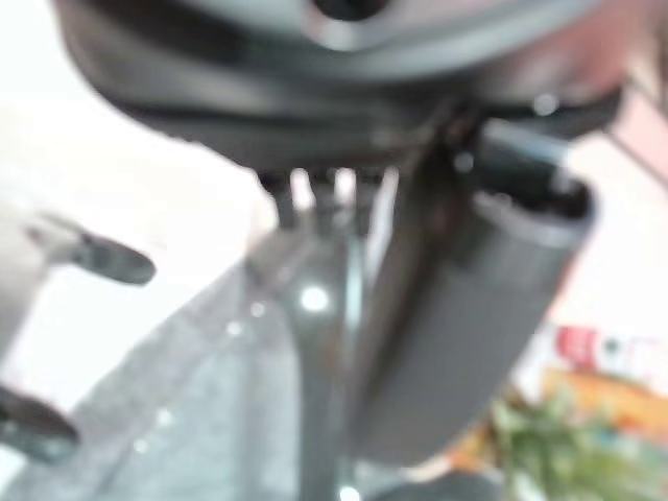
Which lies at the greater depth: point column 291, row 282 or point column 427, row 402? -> point column 291, row 282
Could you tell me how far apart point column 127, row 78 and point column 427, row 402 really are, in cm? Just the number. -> 8
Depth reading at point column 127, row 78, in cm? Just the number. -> 5
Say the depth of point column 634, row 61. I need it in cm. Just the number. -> 5
